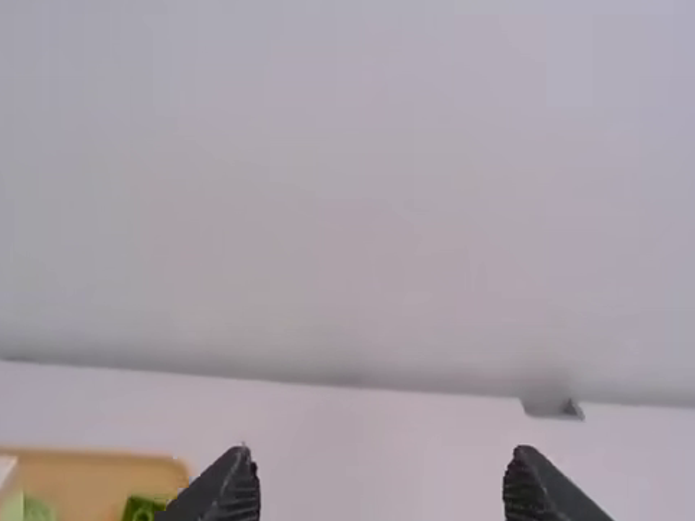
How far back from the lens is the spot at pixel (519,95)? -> Approximately 497 mm
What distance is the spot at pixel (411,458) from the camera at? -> Approximately 519 mm
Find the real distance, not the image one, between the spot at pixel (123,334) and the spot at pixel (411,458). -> Approximately 330 mm
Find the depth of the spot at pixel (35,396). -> Approximately 552 mm
